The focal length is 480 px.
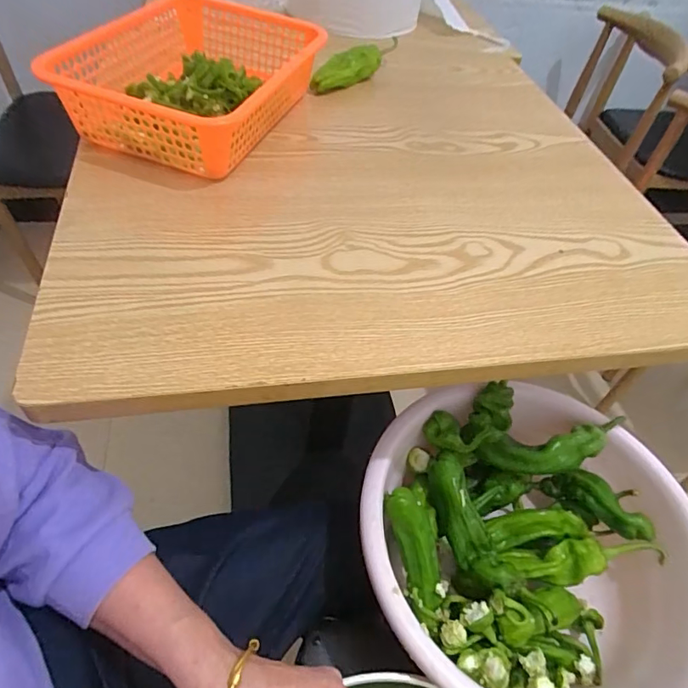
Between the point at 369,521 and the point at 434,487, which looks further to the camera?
the point at 434,487

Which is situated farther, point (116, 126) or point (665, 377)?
point (665, 377)

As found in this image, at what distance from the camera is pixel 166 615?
0.299 metres

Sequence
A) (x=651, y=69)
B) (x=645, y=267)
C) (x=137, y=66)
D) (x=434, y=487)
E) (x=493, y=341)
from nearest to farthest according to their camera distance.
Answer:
(x=493, y=341)
(x=645, y=267)
(x=434, y=487)
(x=137, y=66)
(x=651, y=69)

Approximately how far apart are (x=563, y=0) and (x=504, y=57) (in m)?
0.666

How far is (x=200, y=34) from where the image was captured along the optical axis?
603 millimetres

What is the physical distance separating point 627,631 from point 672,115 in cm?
91.4

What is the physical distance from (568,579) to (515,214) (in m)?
0.378

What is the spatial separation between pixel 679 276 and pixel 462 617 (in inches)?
14.99

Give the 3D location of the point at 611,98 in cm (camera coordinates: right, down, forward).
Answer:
(72.2, -66.3, 128.8)

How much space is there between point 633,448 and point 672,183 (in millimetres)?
1050

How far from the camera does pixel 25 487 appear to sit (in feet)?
0.982

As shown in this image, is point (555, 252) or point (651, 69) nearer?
point (555, 252)

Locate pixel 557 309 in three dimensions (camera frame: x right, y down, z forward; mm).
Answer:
(179, -29, 398)

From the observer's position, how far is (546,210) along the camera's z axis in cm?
49.8

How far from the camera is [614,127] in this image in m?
1.379

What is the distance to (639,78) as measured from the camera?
1.241 metres

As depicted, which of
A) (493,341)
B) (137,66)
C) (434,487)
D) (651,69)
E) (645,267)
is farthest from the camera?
(651,69)

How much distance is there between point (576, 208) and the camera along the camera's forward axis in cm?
50.4

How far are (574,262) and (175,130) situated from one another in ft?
1.238

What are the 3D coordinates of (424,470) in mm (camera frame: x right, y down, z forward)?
(92, 145, 544)

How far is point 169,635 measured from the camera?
0.291 m

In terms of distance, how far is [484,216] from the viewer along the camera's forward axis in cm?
47.1
